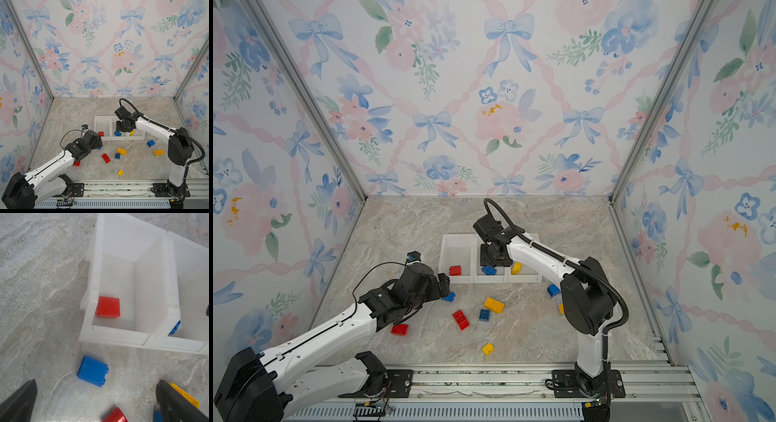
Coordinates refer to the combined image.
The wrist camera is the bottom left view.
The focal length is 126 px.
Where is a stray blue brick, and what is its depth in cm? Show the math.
Pixel: (92, 370)
Opposite edges: (80, 365), (105, 376)
Apparent span = sqrt((105 - 80)^2 + (376 - 365)^2) = 27 px
True span ≈ 4.0 cm
Depth = focal length * true span / apparent span = 126 * 4.0 / 27 = 18.7 cm
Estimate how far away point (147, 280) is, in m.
0.224
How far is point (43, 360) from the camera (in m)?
0.182
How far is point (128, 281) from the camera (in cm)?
25.6
